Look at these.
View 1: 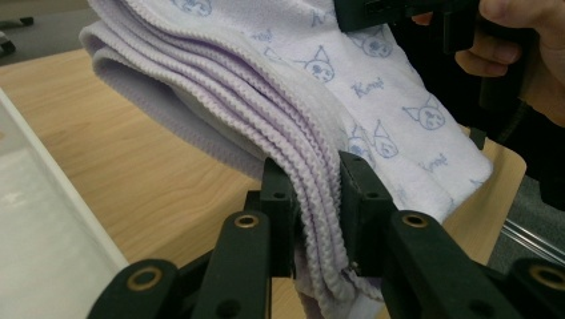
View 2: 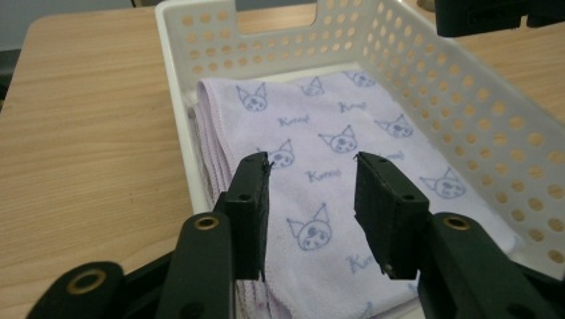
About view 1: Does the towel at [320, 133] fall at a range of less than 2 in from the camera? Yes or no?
No.
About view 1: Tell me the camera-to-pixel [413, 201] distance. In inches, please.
5.6 in.
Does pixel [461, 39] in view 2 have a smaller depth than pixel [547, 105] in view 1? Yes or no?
No.
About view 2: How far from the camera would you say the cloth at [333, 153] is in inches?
8.6 in.
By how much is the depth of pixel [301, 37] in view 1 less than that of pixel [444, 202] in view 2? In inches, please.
1.2 in.
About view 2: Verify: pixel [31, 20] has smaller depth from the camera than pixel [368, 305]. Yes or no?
No.
